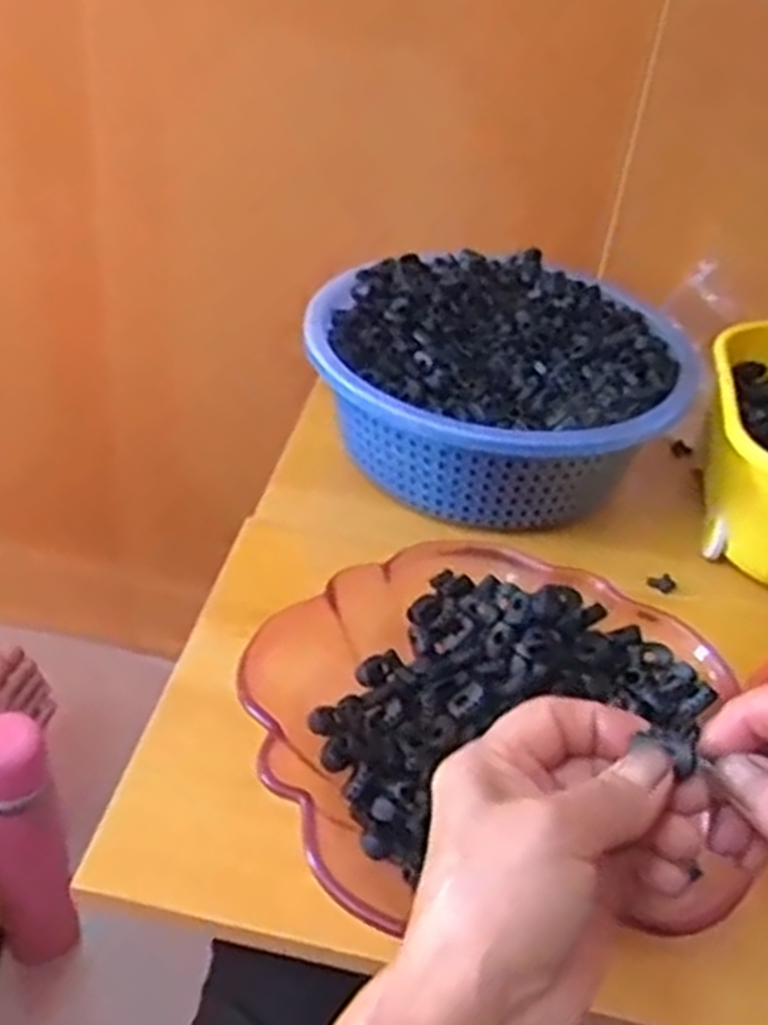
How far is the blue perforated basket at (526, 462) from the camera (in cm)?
74.4
